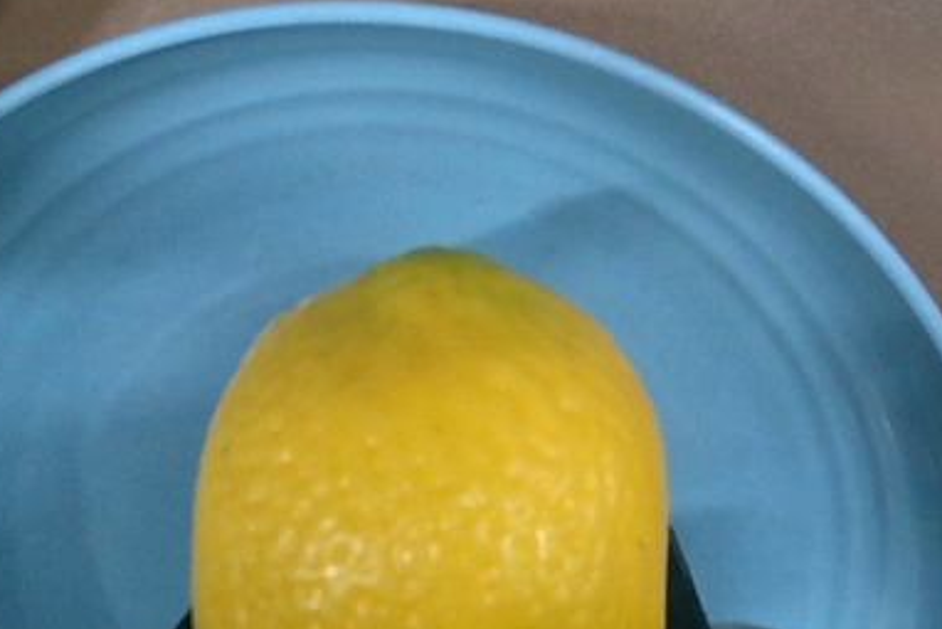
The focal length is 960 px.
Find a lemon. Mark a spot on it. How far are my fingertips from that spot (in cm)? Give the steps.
Where the fingertips would meet: at (458, 566), depth ≈ 16.4 cm
Lemon: at (430, 521), depth ≈ 10.1 cm
Forward = object depth − fingertip depth = 10.1 − 16.4 = -6.3 cm
Right of the fingertips ≈ 0.1 cm
Down from the fingertips ≈ -2.8 cm
Total distance = √(forward² + right² + down²) = √((-6.3)² + 0.1² + (-2.8)²) = 6.9 cm
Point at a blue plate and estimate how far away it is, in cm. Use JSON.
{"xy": [3, 356], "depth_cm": 15.1}
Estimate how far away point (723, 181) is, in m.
0.140
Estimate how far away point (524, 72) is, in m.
0.136
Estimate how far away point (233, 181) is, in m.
0.143
